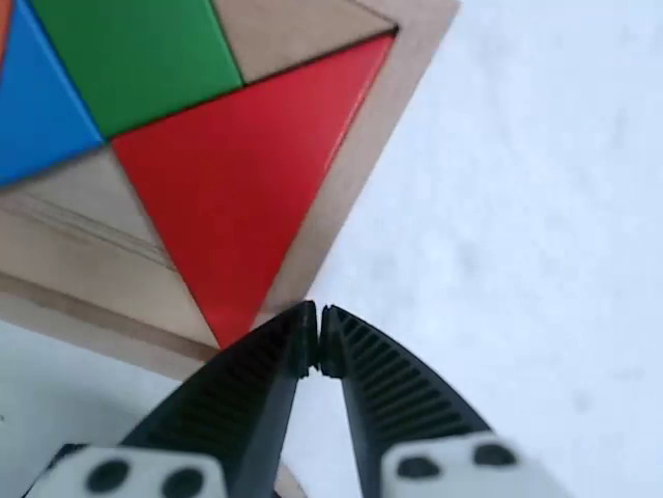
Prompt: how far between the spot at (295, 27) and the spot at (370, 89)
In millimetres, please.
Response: roughly 21 millimetres

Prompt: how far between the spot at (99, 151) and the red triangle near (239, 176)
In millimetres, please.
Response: roughly 37 millimetres

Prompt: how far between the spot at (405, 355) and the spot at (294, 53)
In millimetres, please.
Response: roughly 72 millimetres

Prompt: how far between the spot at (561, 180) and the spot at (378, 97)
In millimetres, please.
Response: roughly 53 millimetres

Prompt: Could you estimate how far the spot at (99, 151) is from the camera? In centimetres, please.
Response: Close to 12.0 centimetres.

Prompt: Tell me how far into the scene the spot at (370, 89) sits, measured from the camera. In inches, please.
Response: Around 4.3 inches.

